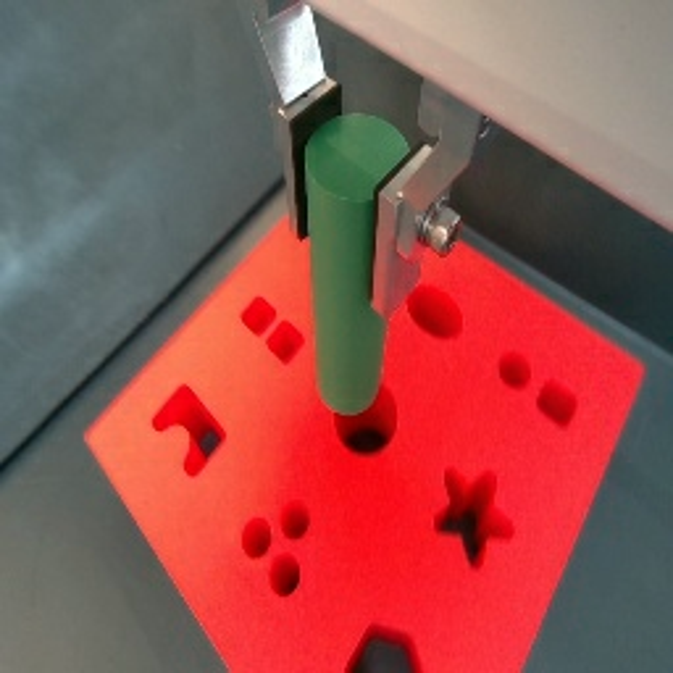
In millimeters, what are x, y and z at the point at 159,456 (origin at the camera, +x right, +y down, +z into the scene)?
(-94, 50, 227)

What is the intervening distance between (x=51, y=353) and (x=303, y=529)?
0.217 m

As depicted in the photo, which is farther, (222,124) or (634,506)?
(222,124)

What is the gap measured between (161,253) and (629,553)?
0.357 meters

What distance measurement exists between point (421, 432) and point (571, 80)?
173mm

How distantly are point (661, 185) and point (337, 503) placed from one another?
17.4 centimetres

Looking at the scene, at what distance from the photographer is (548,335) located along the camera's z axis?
0.789 ft

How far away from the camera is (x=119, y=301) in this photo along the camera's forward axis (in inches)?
12.64

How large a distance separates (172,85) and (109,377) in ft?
0.623

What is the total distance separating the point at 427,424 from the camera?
0.223 metres

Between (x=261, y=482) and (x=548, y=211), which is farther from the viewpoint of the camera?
(x=548, y=211)

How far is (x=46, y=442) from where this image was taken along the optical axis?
29.2 cm

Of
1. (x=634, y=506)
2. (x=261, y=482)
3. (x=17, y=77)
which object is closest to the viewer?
(x=261, y=482)

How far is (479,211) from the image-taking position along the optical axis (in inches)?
13.18

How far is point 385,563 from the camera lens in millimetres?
194

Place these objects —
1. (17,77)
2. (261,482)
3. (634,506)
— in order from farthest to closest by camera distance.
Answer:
(17,77), (634,506), (261,482)

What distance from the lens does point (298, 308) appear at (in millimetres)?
264

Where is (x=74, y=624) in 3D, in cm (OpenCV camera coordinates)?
(-15.0, 12.8, 23.9)

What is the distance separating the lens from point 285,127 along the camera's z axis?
0.123 m

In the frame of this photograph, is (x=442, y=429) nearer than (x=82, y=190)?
Yes

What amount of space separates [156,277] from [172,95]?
0.386 feet

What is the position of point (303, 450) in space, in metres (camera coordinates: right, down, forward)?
(-0.014, 0.047, 0.222)

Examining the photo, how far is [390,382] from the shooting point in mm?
235
